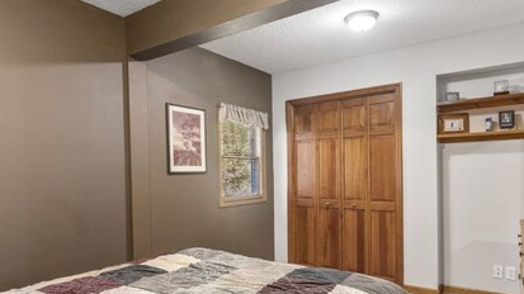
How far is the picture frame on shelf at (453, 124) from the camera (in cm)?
373.6
